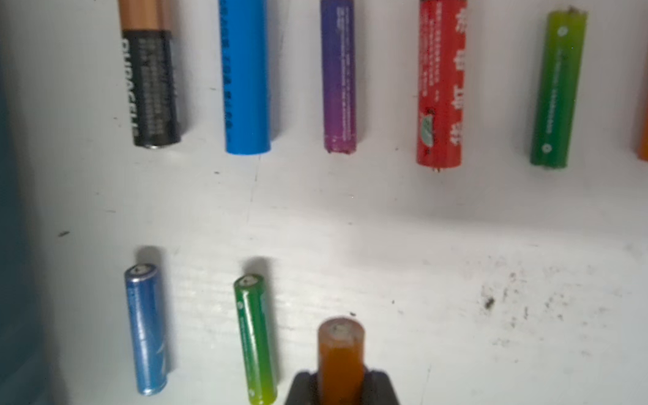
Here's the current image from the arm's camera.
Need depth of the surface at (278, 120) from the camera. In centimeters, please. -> 13.1 cm from the camera.
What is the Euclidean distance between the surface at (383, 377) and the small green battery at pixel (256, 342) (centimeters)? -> Looks like 6.2 cm.
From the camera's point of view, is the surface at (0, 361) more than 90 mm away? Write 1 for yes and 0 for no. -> 1
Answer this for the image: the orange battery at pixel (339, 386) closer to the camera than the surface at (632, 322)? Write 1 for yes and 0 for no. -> 1
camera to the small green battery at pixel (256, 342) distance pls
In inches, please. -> Roughly 5.7 in from the viewpoint.
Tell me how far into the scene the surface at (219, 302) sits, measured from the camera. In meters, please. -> It's 0.151 m away.
